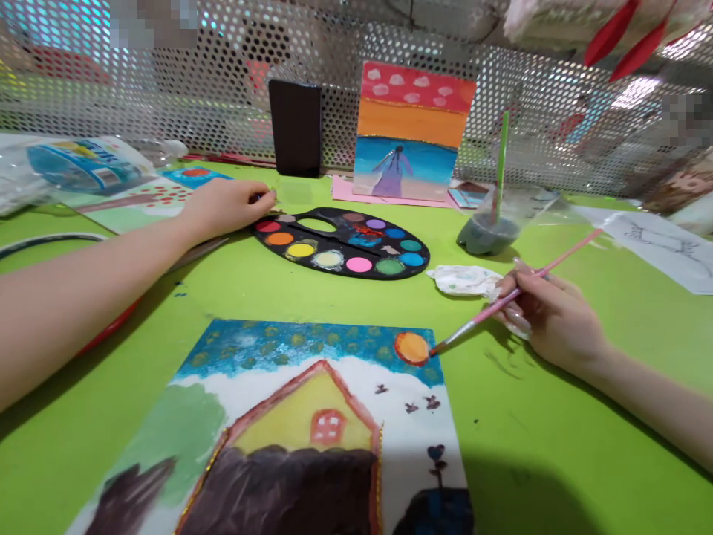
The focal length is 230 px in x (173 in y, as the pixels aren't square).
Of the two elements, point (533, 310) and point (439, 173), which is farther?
point (439, 173)

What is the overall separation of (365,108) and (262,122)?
192 millimetres

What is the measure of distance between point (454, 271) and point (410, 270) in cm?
4.8

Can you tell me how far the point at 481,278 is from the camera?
23.6 cm

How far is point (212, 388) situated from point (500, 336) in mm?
228

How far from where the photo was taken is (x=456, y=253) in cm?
29.8

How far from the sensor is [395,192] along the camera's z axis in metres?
0.399

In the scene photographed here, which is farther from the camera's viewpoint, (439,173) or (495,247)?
(439,173)

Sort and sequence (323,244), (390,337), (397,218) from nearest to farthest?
(390,337)
(323,244)
(397,218)

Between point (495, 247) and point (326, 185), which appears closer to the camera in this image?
point (495, 247)

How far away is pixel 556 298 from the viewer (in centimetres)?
15.6

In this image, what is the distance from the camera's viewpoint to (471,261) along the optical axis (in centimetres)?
28.5

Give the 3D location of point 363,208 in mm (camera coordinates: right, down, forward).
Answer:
(12, -121, 359)

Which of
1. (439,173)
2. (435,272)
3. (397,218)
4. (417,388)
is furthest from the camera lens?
(439,173)

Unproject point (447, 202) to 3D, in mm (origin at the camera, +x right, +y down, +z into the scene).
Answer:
(163, -154, 406)

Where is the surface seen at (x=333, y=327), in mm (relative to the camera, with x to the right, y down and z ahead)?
(-18, 66, 195)

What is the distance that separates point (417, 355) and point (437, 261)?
0.152m

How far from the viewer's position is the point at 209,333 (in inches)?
7.23

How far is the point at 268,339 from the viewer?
183 millimetres

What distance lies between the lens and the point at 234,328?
18.9 centimetres

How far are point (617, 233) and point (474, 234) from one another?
13.70 inches

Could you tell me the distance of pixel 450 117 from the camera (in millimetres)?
350

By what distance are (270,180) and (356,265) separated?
0.952 feet
